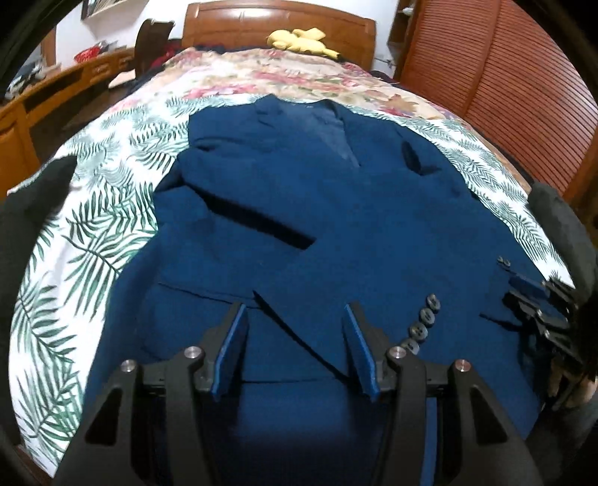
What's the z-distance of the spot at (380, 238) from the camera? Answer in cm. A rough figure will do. 17 centimetres
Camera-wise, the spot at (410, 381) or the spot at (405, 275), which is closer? the spot at (410, 381)
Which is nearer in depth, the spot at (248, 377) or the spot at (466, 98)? the spot at (248, 377)
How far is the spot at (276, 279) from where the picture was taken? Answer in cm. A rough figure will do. 13 centimetres
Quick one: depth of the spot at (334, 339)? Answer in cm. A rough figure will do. 12 centimetres
